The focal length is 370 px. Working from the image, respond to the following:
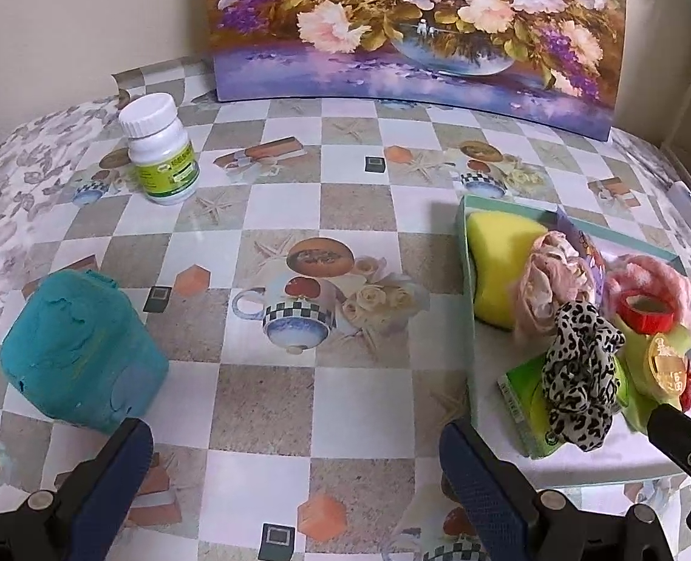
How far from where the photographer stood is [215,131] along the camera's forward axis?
40.5 cm

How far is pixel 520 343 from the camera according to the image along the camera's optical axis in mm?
234

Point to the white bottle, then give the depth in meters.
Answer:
[158,147], 0.276 meters

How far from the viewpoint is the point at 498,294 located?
0.249m

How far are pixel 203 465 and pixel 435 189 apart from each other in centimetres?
31.2

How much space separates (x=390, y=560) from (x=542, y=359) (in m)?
0.162

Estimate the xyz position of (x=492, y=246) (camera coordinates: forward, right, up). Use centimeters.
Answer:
(27.2, 11.4, 2.8)

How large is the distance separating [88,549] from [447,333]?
25.3cm

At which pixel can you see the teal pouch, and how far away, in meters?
[82,351], 0.152 meters

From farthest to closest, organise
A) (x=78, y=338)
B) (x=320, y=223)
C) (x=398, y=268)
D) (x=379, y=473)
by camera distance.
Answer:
(x=320, y=223) > (x=398, y=268) > (x=379, y=473) > (x=78, y=338)

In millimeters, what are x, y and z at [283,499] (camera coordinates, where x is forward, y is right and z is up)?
(195, -35, -132)

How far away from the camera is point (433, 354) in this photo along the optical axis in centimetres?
25.7

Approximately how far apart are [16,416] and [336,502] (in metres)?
0.265

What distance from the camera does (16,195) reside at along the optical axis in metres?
0.354

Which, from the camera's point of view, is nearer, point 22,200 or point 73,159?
point 22,200

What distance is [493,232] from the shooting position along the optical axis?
0.280 meters

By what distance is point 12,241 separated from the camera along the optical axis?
1.003ft

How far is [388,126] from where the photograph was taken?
1.354ft

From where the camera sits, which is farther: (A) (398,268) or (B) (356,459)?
(A) (398,268)
